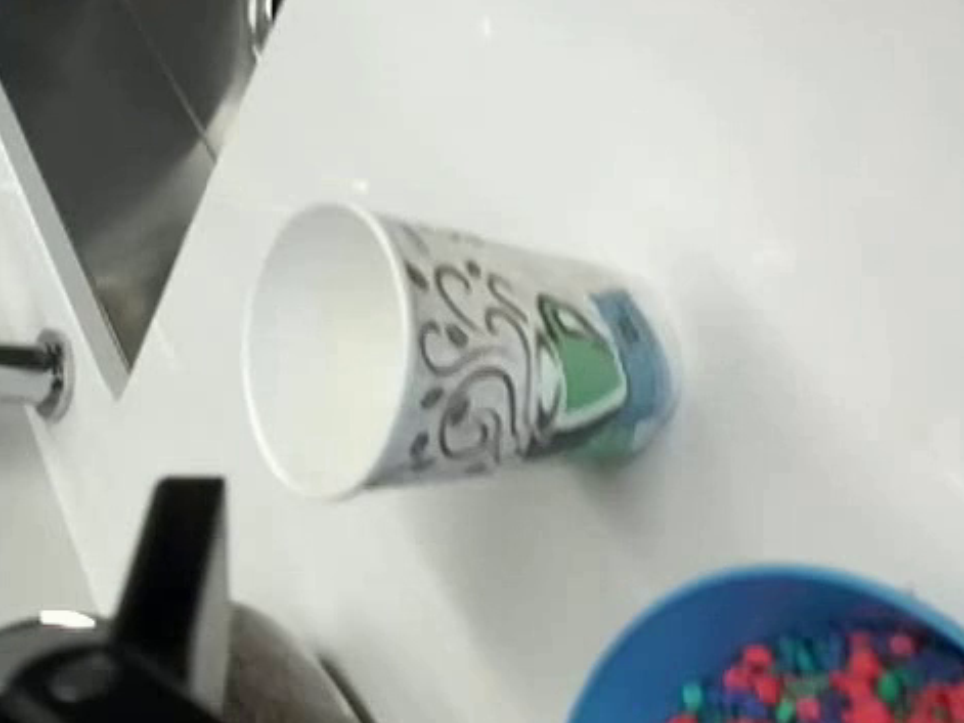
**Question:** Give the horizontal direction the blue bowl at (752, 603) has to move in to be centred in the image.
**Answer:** left

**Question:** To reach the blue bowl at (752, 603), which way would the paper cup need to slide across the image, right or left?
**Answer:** right

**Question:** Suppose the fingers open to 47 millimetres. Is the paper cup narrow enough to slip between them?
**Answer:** no

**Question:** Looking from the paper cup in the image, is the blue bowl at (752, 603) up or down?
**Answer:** down

